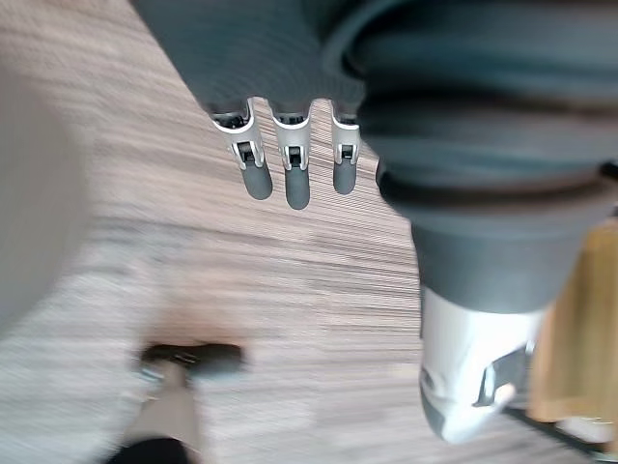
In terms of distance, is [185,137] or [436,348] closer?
[436,348]

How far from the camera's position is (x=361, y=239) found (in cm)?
65.3

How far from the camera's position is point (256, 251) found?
1.814 feet

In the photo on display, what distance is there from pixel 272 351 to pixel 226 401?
0.409ft

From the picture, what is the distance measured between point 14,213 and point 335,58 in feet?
1.756

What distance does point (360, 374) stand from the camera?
2.206ft

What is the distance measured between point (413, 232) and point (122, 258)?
0.516 metres

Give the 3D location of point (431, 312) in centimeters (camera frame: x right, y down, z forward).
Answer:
(2.8, 1.8, 7.3)

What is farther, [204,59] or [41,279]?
[41,279]

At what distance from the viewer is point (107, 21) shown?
44.0 cm

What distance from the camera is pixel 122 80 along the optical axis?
1.476ft

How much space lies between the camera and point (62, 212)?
16.57 inches

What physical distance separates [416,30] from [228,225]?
0.513 metres

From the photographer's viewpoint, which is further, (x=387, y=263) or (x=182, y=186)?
(x=387, y=263)

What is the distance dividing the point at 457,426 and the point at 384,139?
0.078 m

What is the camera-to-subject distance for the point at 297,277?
59.3 cm

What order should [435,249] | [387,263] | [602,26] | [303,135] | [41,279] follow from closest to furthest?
[602,26]
[435,249]
[303,135]
[41,279]
[387,263]

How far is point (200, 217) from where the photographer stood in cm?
50.6

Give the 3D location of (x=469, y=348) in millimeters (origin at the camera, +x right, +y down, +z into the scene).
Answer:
(35, 25, 67)

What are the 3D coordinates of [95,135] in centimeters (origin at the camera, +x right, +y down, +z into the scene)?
(-33.4, -15.5, 43.8)

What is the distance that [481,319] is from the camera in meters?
0.062

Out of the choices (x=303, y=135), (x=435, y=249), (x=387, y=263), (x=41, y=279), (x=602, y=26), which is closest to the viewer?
(x=602, y=26)

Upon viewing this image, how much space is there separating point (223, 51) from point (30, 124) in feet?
1.701
